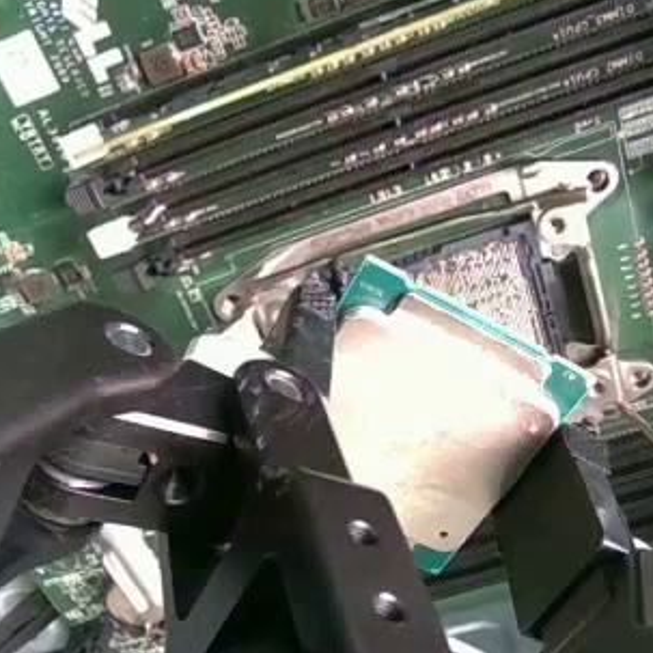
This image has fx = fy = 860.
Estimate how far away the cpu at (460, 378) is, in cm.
14.8
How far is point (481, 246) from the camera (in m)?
0.21
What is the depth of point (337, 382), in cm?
14.4
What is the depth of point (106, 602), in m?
0.27
